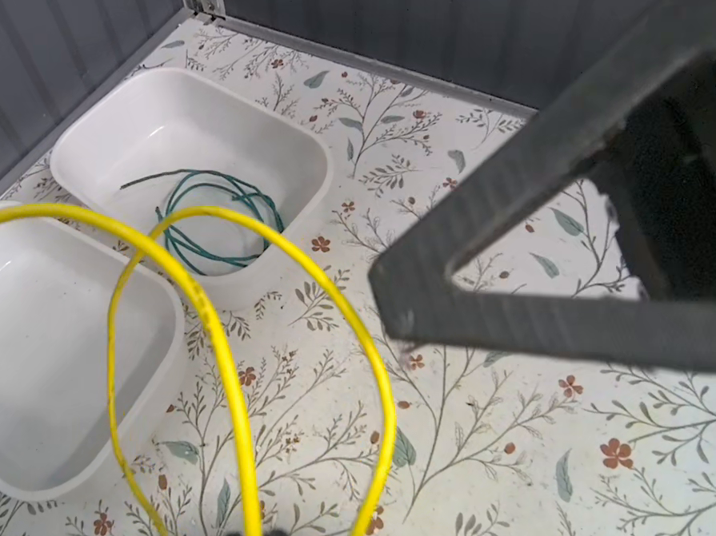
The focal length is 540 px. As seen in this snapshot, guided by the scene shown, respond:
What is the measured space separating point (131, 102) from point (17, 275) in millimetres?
190

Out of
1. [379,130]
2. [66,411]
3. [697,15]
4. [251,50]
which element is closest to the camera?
[697,15]

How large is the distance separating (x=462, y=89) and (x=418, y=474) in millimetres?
396

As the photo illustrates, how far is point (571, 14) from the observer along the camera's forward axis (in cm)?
52.7

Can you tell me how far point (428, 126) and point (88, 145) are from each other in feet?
1.079

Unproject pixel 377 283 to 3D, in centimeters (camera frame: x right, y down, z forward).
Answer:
(0.3, 0.3, 10.7)

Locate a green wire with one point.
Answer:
(214, 224)

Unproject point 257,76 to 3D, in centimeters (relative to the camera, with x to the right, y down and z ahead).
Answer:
(-11.6, -20.3, 59.2)

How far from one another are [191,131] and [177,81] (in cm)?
5.0

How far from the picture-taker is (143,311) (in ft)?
1.386

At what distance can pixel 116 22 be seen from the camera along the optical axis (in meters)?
0.606

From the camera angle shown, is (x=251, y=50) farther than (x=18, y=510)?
Yes

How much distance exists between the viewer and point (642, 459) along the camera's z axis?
15.31 inches

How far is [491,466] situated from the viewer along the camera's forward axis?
15.03 inches

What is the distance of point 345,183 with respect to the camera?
20.03 inches

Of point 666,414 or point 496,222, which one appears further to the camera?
point 666,414

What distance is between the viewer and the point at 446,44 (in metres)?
0.605

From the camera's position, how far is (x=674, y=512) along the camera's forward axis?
1.226 ft
